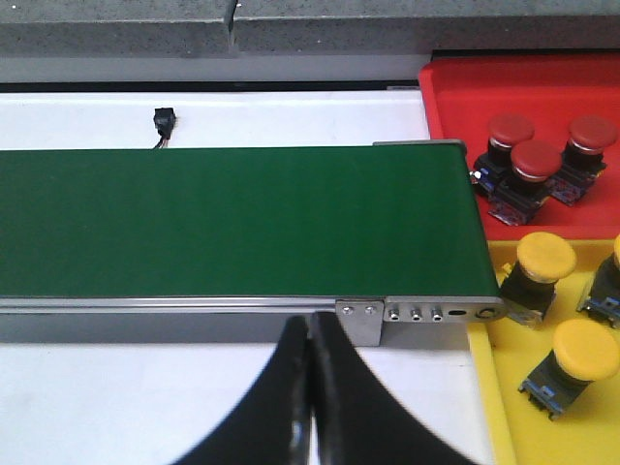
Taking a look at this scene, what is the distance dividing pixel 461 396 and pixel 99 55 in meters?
0.514

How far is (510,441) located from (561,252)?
12.7 centimetres

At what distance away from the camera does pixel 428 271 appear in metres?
0.331

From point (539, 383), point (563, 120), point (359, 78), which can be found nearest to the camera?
point (539, 383)

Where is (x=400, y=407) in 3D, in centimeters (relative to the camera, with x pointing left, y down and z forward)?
(-1.4, 2.9, 7.4)

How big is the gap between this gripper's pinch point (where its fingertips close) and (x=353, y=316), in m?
0.222

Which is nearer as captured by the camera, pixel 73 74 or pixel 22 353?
pixel 22 353

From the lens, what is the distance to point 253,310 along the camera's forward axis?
0.331m

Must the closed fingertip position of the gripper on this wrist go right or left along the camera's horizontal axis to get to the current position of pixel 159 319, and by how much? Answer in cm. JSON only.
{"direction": "left", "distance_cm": 11.2}

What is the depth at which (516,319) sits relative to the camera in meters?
0.372

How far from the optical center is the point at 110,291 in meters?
0.334

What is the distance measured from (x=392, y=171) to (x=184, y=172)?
17.4 cm

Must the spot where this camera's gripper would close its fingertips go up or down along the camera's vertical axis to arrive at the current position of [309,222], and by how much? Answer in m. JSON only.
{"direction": "up", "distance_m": 0.031}

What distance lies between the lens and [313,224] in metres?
0.363

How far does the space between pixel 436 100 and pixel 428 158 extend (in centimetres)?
18.2

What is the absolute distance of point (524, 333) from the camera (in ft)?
1.214

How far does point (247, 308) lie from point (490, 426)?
0.571 ft

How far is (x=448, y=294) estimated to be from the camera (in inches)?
12.55

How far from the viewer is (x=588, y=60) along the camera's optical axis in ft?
1.714

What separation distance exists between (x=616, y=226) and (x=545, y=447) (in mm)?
187

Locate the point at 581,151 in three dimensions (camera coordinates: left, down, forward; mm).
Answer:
(-228, -58, 399)

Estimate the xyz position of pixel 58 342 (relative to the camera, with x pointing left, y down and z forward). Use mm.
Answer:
(199, 97, 386)

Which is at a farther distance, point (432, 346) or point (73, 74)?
point (73, 74)

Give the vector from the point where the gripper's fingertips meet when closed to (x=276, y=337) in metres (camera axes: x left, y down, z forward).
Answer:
(0.027, 0.058, 0.254)

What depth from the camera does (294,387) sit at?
80mm

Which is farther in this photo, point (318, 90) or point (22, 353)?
point (318, 90)

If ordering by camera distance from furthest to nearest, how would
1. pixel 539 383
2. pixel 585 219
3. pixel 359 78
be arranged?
pixel 359 78 > pixel 585 219 > pixel 539 383
